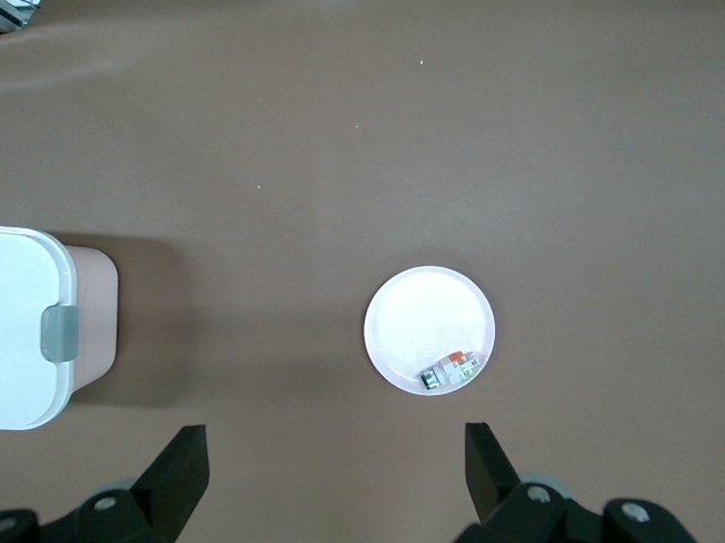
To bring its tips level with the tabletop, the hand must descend 18.8 in.
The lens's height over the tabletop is 25.1 in.
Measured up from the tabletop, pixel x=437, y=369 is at 0.8 in.
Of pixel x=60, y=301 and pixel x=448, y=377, pixel x=60, y=301 is higher.
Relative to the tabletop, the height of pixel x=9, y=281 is 6.0 in.
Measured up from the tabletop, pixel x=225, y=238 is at 0.0 in.
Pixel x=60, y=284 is 5.8 in above the tabletop.
